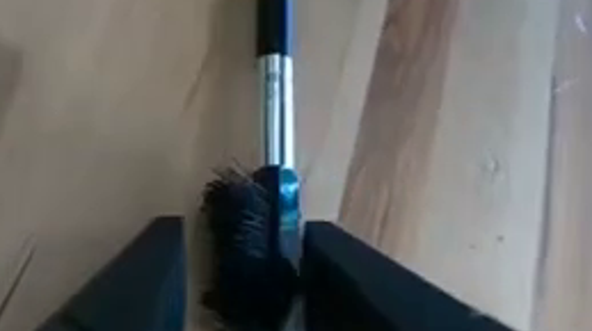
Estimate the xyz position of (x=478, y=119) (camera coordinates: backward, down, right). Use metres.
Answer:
(-0.125, -0.008, 0.029)

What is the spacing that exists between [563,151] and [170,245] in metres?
0.076

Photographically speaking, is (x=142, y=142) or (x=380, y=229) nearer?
(x=142, y=142)

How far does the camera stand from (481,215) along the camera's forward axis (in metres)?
0.120

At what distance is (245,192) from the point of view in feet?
0.296

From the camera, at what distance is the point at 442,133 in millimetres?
119

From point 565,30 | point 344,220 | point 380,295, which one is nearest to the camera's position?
point 380,295

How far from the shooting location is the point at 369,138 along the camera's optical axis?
111mm

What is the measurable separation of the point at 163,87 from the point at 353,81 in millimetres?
34

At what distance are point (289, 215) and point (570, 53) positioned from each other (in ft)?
0.248

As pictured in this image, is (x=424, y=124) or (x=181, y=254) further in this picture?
(x=424, y=124)

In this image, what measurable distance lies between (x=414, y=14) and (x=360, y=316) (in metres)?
0.058

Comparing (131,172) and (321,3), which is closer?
(131,172)

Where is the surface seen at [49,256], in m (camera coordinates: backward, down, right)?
(-0.078, 0.010, -0.027)

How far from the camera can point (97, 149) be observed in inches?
3.25

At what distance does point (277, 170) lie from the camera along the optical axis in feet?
0.304

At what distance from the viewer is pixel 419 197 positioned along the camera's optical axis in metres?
0.114

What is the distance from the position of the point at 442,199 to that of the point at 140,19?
0.054m

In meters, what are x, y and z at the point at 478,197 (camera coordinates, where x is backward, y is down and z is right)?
(-0.121, 0.005, 0.028)

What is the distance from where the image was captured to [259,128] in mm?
96

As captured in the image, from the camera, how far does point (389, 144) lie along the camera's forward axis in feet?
0.370

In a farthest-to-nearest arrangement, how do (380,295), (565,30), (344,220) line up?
(565,30) → (344,220) → (380,295)
